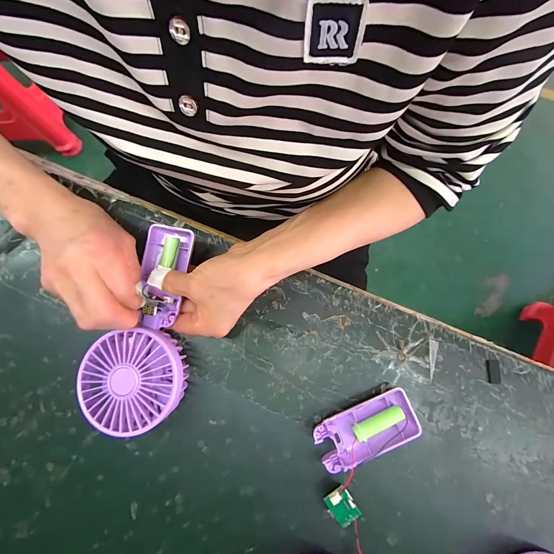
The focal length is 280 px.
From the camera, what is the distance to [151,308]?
0.249m

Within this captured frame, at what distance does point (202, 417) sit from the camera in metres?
0.266

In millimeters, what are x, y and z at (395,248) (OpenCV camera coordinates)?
(499, -119, 1163)

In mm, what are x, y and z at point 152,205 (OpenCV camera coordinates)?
(-139, -81, 310)

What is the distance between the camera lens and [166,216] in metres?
0.307

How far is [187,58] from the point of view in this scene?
161 millimetres

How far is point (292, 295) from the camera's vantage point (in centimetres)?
28.9

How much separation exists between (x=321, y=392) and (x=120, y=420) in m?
0.176

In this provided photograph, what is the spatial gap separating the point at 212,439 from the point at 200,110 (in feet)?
0.906

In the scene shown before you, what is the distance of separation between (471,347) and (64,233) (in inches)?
14.95

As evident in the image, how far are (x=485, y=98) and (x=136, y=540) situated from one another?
0.432 m

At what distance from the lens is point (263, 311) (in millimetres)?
286

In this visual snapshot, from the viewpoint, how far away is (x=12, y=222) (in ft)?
0.737

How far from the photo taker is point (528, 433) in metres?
0.265

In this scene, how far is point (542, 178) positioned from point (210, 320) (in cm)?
148.3

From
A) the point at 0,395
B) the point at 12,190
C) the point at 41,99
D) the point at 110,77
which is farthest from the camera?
the point at 41,99

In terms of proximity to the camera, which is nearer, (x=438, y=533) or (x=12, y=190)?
(x=12, y=190)

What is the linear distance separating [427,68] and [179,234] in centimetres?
22.3

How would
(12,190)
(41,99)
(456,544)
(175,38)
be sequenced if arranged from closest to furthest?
(175,38)
(12,190)
(456,544)
(41,99)

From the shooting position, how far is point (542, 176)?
1108 mm

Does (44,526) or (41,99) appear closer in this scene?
(44,526)

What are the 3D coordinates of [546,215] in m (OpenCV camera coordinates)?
(1.007, -0.230, 1.035)

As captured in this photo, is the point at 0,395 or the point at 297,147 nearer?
the point at 297,147
